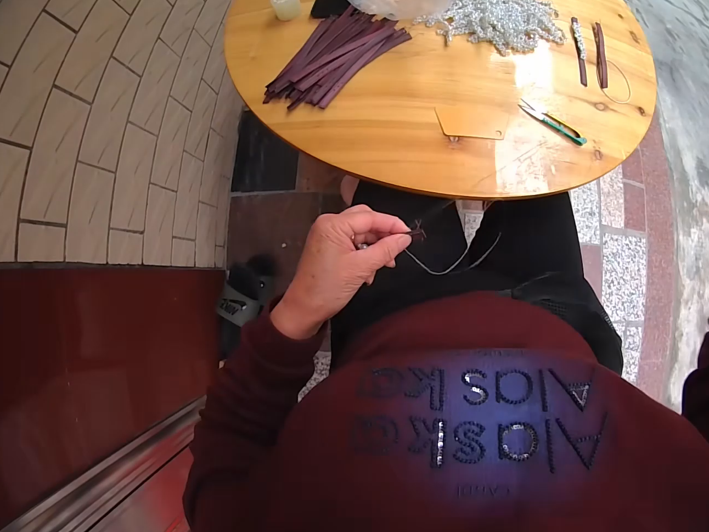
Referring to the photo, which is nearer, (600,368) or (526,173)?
(600,368)

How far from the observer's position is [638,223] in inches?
32.12

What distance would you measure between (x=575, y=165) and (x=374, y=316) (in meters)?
0.330

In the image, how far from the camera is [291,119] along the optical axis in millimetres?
412

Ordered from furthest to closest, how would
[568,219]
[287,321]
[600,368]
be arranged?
[568,219]
[287,321]
[600,368]

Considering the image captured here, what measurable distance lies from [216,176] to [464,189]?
0.749 meters

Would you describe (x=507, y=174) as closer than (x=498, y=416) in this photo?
No

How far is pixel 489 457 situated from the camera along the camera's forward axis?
16.7 centimetres

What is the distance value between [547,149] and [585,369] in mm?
309

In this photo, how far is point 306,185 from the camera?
3.086 ft

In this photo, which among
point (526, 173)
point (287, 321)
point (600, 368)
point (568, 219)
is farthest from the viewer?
point (568, 219)

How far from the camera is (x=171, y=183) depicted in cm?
67.2

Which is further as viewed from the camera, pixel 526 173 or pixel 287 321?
pixel 526 173

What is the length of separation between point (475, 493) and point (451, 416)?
54 mm

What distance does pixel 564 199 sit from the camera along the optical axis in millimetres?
452

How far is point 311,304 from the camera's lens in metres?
0.262

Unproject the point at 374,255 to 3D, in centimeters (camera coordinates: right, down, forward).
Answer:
(1.6, -0.8, 27.4)

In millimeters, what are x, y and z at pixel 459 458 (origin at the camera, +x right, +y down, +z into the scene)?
(60, 114, 169)

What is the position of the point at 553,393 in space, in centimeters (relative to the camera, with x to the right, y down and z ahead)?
(12.8, 8.2, 17.9)

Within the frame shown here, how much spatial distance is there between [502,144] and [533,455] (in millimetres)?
358

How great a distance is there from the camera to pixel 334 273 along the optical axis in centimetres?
26.4

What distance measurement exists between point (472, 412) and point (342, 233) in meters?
0.165

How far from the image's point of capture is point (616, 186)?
82.7 cm
